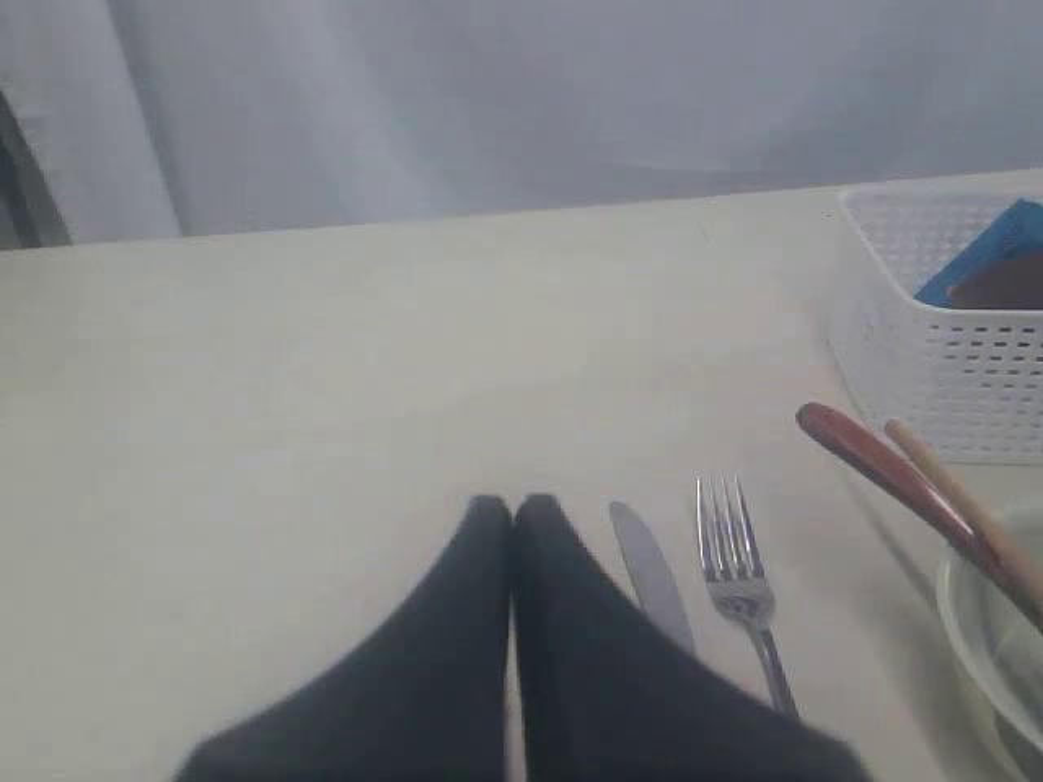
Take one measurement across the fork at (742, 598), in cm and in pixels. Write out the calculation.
Real span ≈ 2.5 cm
Edges: (716, 606), (771, 590)
Span in pixels = √((771 - 716)² + (606 - 590)²) = 57 px
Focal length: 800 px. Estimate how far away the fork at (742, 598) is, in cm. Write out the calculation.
Depth = focal length × real span / span in pixels = 800 × 2.5 / 57 = 35.1 cm
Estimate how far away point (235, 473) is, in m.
0.422
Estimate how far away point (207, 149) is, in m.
0.757
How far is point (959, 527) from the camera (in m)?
0.271
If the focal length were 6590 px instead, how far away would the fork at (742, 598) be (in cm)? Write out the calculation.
Depth = focal length × real span / span in pixels = 6590 × 2.5 / 57 = 289.0 cm
